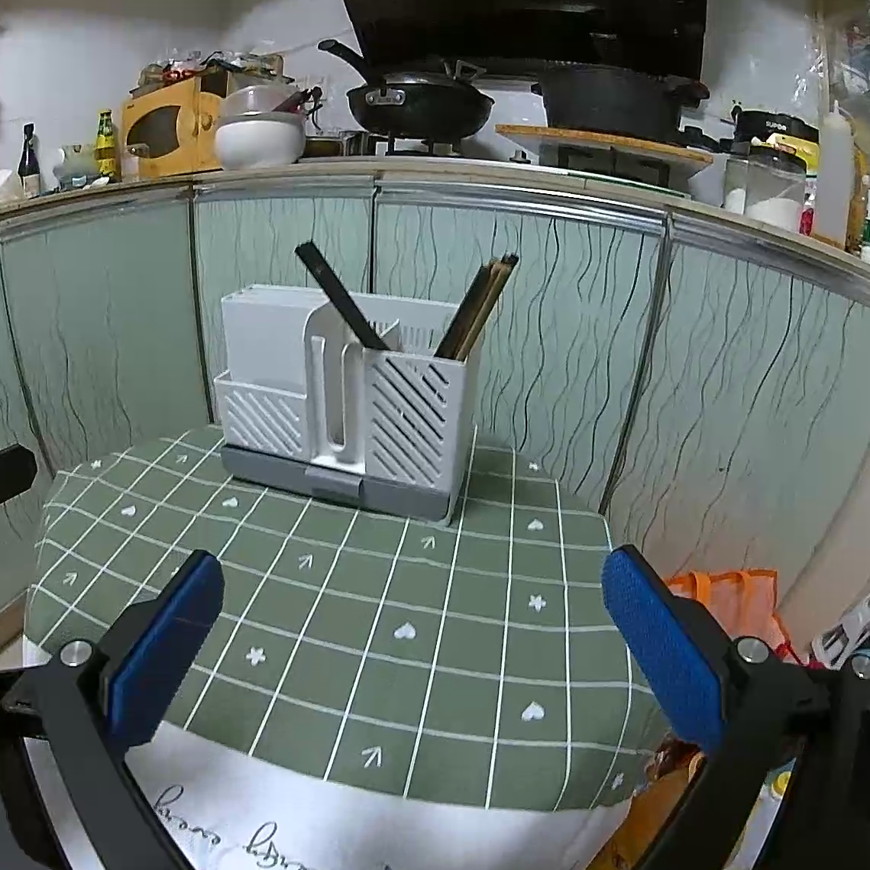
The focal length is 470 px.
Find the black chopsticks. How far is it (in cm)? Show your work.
Pixel: (343, 298)
Opposite edges: (301, 244), (379, 351)
Apparent size = √((379 − 301)² + (351 − 244)²) = 132 px
True size ≈ 10.1 cm
Depth = focal length × true size ÷ apparent size = 470 × 10.1 ÷ 132 = 36.0 cm
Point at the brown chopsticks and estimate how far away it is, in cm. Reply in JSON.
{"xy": [480, 309], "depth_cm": 30.2}
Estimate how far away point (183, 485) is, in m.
0.451
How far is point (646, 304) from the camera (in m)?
0.582
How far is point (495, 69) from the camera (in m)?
0.945
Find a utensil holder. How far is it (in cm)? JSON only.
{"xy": [350, 420], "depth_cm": 40.5}
